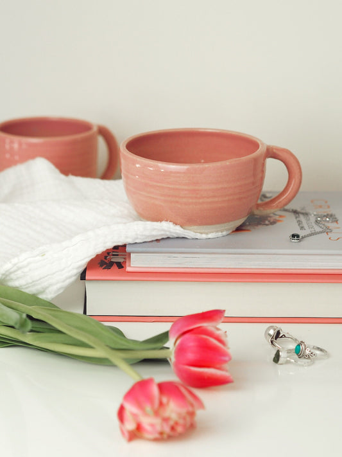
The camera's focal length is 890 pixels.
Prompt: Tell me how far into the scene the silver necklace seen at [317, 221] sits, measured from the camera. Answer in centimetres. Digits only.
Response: 72.9

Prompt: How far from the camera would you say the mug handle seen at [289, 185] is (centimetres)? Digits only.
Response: 72.6

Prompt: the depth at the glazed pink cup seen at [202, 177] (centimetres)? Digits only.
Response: 65.8

